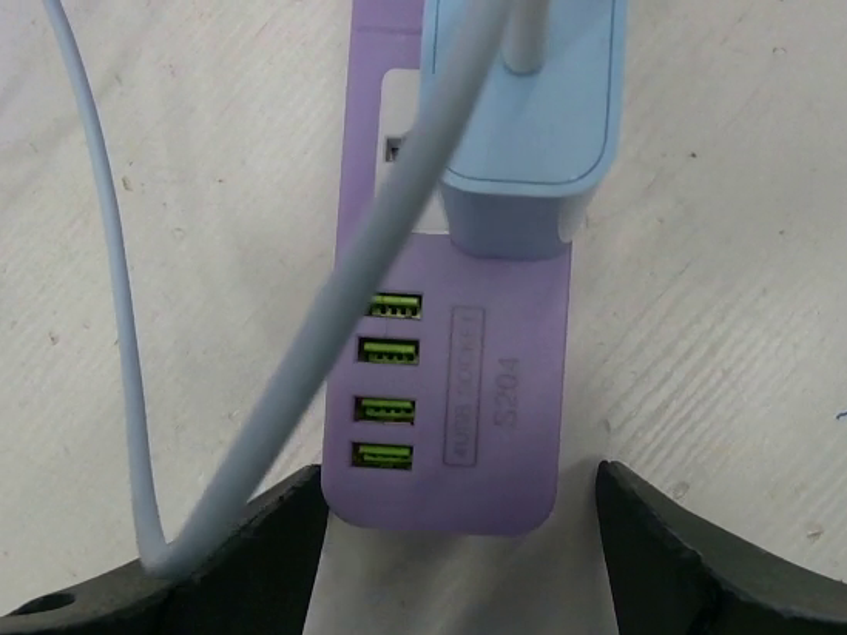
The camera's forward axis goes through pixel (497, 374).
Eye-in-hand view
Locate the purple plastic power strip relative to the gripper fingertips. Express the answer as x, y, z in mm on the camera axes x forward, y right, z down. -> [-27, 6, -23]
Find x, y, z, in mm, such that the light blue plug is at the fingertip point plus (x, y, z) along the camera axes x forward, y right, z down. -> [-68, 13, -54]
